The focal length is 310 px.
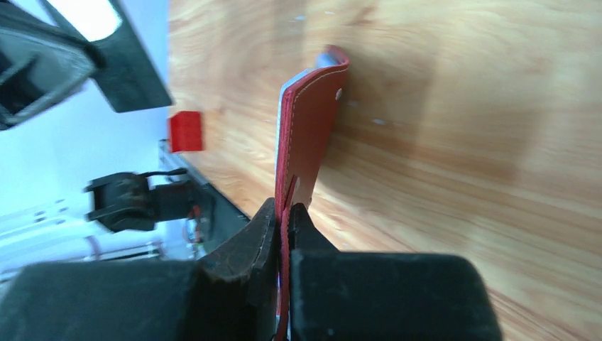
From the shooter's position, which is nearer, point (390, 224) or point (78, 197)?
point (390, 224)

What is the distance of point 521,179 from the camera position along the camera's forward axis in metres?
0.131

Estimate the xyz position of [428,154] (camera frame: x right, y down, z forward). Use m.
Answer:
(0.072, -0.008, 0.167)

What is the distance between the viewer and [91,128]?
674 mm

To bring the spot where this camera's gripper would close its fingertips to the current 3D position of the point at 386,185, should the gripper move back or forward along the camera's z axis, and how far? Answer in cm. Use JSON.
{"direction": "forward", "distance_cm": 4.3}

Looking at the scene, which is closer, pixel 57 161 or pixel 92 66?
pixel 92 66

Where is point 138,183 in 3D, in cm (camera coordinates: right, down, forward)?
(-24.8, 2.3, 46.9)

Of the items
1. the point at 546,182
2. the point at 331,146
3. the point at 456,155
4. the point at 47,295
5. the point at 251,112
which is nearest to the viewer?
the point at 47,295

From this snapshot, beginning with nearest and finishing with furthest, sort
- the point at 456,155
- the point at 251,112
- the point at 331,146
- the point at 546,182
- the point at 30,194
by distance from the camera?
1. the point at 546,182
2. the point at 456,155
3. the point at 331,146
4. the point at 251,112
5. the point at 30,194

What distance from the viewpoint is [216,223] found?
1.505 feet

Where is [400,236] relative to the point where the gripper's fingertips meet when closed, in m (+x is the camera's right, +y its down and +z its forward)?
(0.068, 0.024, 0.037)

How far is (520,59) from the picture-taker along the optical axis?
0.128 meters

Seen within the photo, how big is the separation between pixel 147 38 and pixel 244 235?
2.415ft

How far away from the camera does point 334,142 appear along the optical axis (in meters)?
0.230

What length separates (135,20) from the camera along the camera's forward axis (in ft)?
2.162

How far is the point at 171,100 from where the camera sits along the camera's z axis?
0.624 ft

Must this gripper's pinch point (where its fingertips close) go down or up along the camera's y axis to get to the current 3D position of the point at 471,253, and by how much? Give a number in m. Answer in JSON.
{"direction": "down", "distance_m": 0.024}

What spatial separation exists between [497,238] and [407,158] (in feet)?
0.199

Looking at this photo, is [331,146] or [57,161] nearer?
[331,146]

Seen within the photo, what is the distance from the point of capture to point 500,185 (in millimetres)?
138

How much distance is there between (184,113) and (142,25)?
0.338 meters

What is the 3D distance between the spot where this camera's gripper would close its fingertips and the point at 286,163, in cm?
4.6

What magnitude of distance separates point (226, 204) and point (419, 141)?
1.004 feet

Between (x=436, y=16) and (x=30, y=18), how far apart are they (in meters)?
0.236

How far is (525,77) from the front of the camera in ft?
0.416

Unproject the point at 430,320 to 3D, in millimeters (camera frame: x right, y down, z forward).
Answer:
(13, 15, 30)
